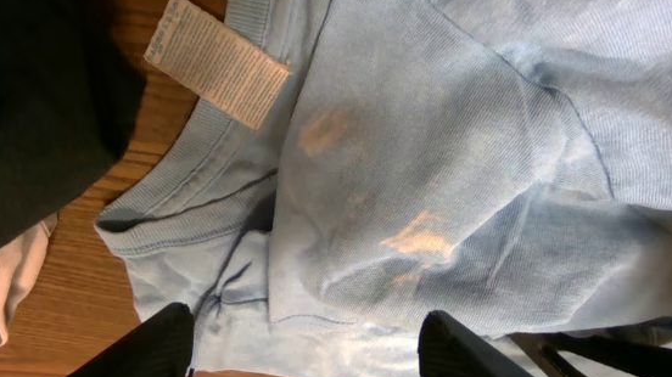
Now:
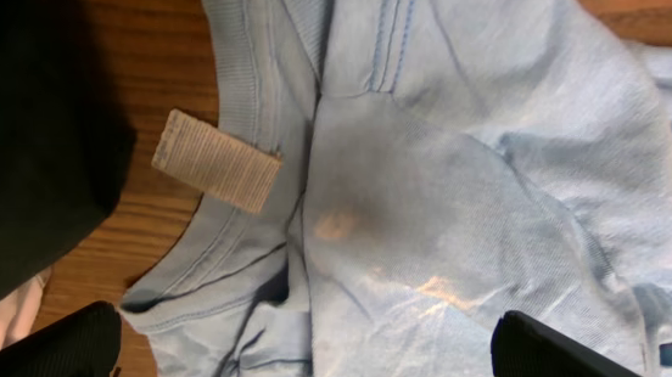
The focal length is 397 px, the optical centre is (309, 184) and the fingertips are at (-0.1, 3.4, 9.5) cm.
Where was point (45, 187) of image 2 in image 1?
[51, 125]
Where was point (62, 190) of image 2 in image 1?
[69, 129]
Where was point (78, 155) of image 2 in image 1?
[86, 92]
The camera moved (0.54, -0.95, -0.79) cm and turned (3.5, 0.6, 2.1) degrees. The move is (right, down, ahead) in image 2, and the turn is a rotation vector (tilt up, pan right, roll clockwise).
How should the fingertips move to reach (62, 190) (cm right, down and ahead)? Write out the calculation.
In image 1: (69, 129)
Lens distortion: small
Without the rotation = (69, 129) rotated by (-3.5, -0.6, -2.1) degrees = (63, 162)
Shift in y = 162 − 190 = -28 px
Pixels from centre = 162 − 184 = -22 px
Depth = (focal length × move down − pixels from centre × move ahead) ÷ shift = (397 × (-0.95) − (-22) × (-0.79)) ÷ (-28) = (-377.15 − 17.38) ÷ (-28) = -394.53 ÷ (-28) = 14.1 cm
Right of the camera = (x − centre x) × depth ÷ focal length = (62 − 309) × 14.1 ÷ 397 = -8.8 cm
Down from the camera = (y − centre y) × depth ÷ focal length = (190 − 184) × 14.1 ÷ 397 = 0.2 cm
Offset = (right, down, depth) − fingertips = (-8.8, 0.2, 14.1) − (-0.1, 3.4, 9.5) = (-8.7, -3.2, 4.6) cm
Between the fingers? no
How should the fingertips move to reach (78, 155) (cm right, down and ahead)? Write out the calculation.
In image 1: (86, 92)
Lens distortion: small
Without the rotation = (86, 92) rotated by (-3.5, -0.6, -2.1) degrees = (80, 125)
Shift in y = 125 − 155 = -30 px
Pixels from centre = 125 − 184 = -59 px
Depth = (focal length × move down − pixels from centre × move ahead) ÷ shift = (397 × (-0.95) − (-59) × (-0.79)) ÷ (-30) = (-377.15 − 46.61) ÷ (-30) = -423.76 ÷ (-30) = 14.1 cm
Right of the camera = (x − centre x) × depth ÷ focal length = (78 − 309) × 14.1 ÷ 397 = -8.2 cm
Down from the camera = (y − centre y) × depth ÷ focal length = (155 − 184) × 14.1 ÷ 397 = -1.0 cm
Offset = (right, down, depth) − fingertips = (-8.2, -1.0, 14.1) − (-0.1, 3.4, 9.5) = (-8.1, -4.4, 4.6) cm
Between the fingers? no
